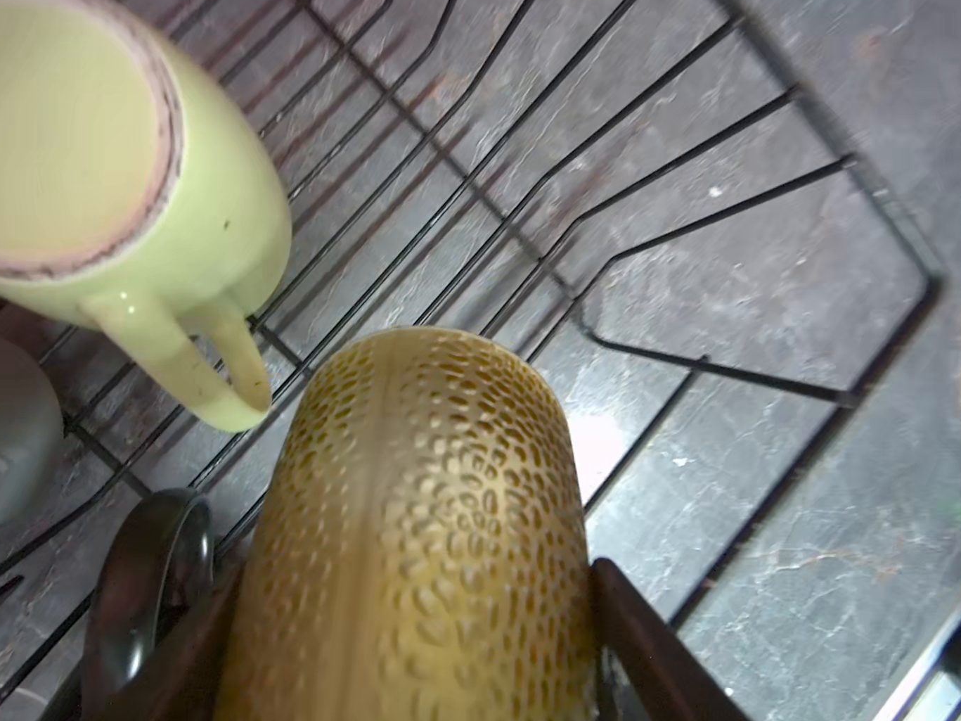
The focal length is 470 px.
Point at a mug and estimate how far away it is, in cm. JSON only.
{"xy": [413, 622], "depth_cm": 6.4}
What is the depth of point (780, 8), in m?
0.267
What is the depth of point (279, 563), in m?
0.075
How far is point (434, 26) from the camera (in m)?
0.237
